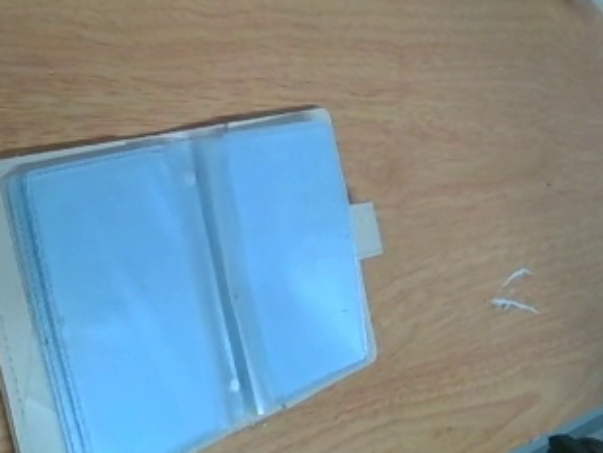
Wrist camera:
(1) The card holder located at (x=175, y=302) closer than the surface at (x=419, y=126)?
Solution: yes
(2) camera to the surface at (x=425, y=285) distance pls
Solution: 35.2 centimeters
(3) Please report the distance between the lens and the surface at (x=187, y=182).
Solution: 24.5 centimeters
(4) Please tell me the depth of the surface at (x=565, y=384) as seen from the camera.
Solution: 44.2 centimeters
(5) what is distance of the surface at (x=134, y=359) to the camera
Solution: 22.4 centimeters
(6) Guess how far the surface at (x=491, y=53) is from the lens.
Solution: 41.3 centimeters
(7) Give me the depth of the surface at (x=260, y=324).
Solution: 26.2 centimeters
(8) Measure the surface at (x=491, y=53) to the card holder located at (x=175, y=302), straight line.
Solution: 25.0 centimeters
